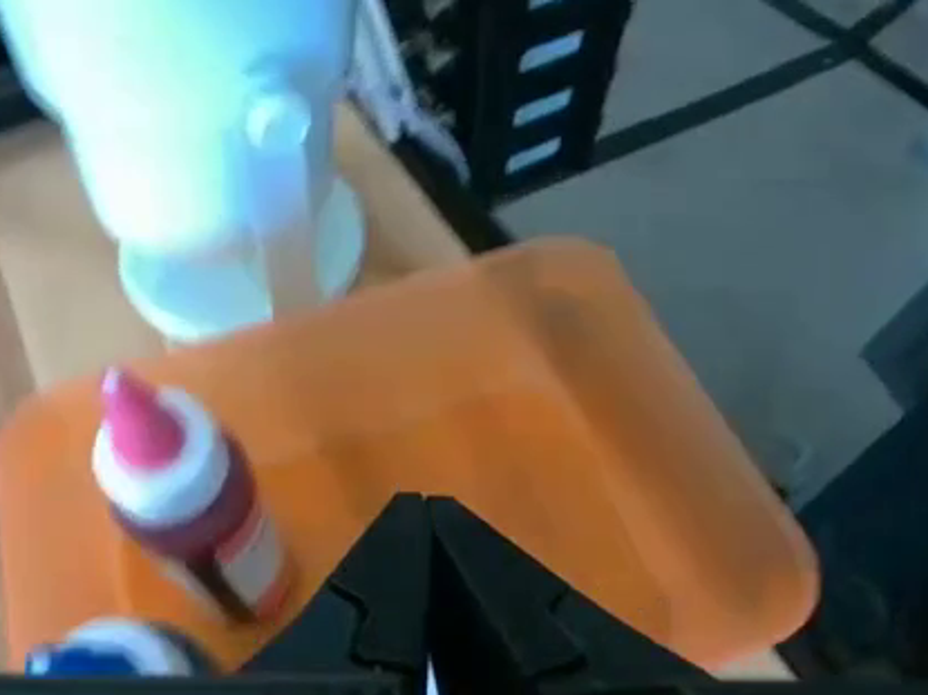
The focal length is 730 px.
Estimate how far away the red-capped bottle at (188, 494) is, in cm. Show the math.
Real size ≈ 3.0 cm
Opposite edges: (141, 542), (237, 446)
Size in pixels = √((237 - 141)² + (542 - 446)²) = 136 px
Distance from the camera = focal length × real size / size in pixels = 730 × 3.0 / 136 = 16.1 cm
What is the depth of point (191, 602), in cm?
23.3
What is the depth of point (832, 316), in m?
1.158
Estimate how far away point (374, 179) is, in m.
0.321
